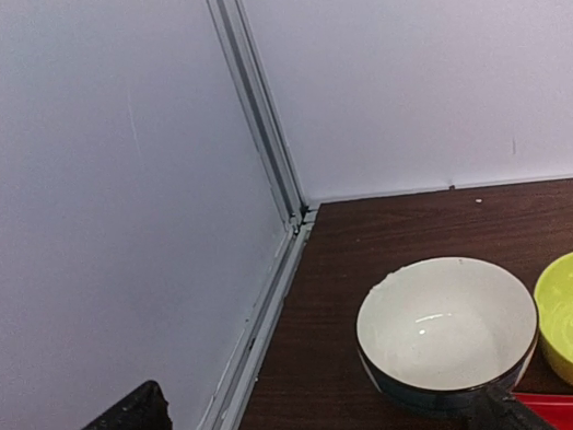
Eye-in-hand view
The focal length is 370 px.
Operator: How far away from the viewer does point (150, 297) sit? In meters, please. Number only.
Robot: 0.267
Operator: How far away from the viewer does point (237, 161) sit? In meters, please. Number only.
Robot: 0.421
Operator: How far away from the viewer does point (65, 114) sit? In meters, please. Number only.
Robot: 0.206
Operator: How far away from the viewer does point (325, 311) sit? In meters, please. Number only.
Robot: 0.326
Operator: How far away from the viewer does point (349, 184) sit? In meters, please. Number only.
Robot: 0.502
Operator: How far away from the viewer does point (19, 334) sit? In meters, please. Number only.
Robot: 0.160
